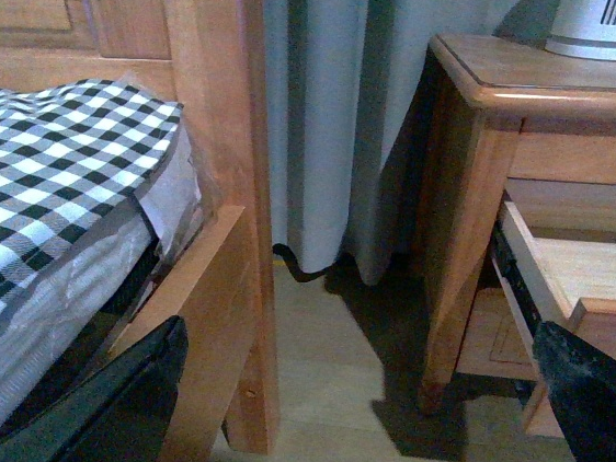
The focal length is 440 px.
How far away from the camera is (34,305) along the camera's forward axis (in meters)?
0.198

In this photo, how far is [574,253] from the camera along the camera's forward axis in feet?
1.416

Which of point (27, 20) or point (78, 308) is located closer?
point (78, 308)

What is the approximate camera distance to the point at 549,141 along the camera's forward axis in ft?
1.353

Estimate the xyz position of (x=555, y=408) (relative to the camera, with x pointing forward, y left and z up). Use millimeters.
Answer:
(92, -54, -39)

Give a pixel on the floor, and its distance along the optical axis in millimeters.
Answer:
(331, 391), 699 millimeters

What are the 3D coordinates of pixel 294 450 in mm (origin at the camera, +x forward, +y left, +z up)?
(616, 19, -315)

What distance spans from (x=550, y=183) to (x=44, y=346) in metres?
0.455

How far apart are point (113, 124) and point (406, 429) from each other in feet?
1.874

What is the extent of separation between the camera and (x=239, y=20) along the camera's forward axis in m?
0.321

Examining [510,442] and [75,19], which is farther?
[510,442]

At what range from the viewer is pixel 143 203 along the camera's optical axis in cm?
27.0

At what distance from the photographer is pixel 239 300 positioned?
0.393m

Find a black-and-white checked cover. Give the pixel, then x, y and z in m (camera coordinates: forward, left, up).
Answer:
(45, 161), at (0.253, 0.149, 0.040)

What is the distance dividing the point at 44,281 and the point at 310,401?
21.82 inches

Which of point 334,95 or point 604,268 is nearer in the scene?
point 604,268

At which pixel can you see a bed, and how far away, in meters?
(189,304), 0.282 meters

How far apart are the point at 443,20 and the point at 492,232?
39.3 cm

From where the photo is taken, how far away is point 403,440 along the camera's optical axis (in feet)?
2.043

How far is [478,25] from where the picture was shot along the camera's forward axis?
0.701m
